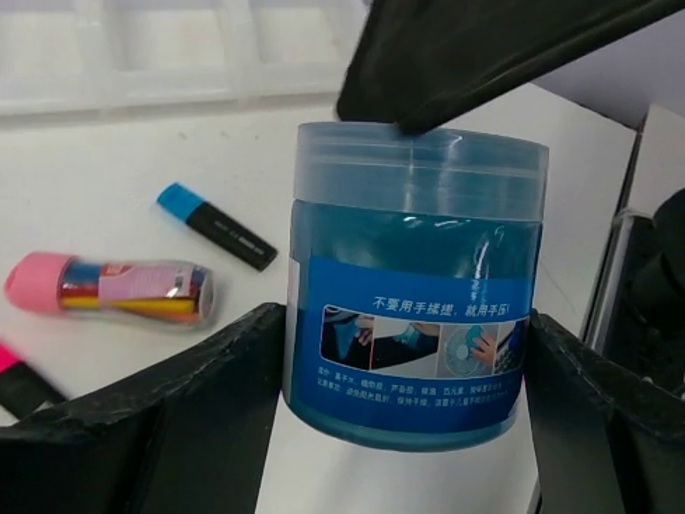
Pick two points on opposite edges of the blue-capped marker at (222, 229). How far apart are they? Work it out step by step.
Real span: about 10.7 cm
Endpoints: (163, 191), (270, 261)
Span in pixels = sqrt((270 - 163)^2 + (261 - 191)^2) = 128 px
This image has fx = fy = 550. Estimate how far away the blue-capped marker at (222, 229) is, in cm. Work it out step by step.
Depth = focal length * real span / span in pixels = 550 * 10.7 / 128 = 46.0 cm
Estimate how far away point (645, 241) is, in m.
0.53
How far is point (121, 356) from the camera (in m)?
0.38
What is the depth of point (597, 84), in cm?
67.0
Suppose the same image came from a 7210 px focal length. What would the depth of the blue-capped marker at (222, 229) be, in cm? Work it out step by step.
Depth = focal length * real span / span in pixels = 7210 * 10.7 / 128 = 602.7 cm
